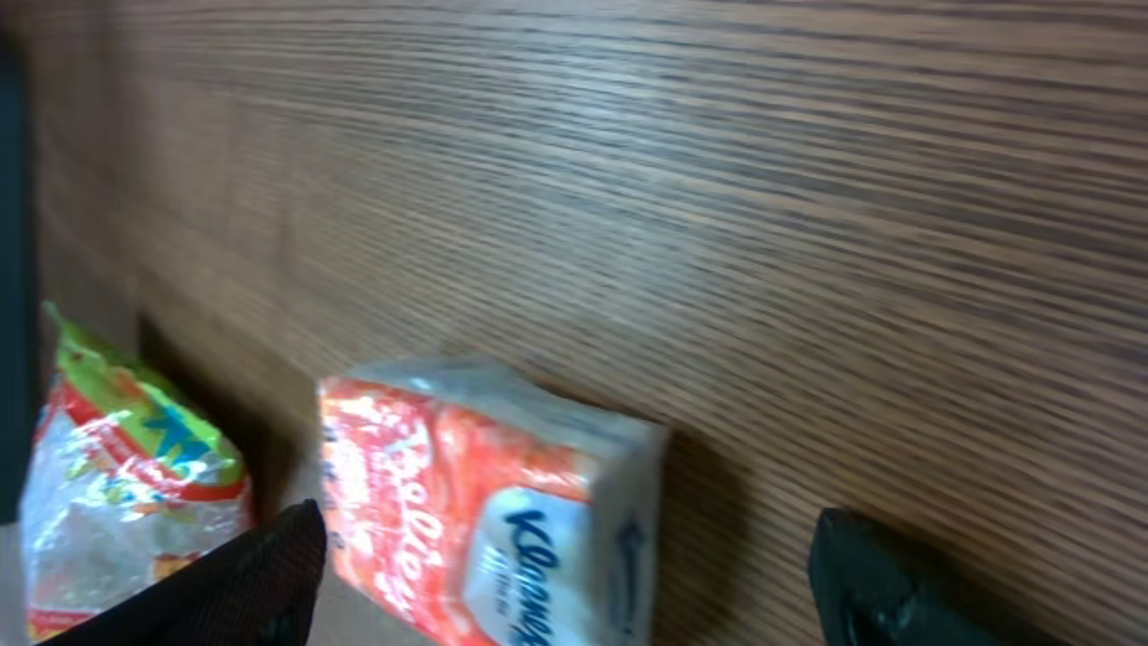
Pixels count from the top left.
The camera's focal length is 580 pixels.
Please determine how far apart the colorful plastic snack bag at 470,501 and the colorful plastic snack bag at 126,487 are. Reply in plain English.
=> They're about 15.4 centimetres apart.
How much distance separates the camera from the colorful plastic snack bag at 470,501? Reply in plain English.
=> It's about 10.3 centimetres away.
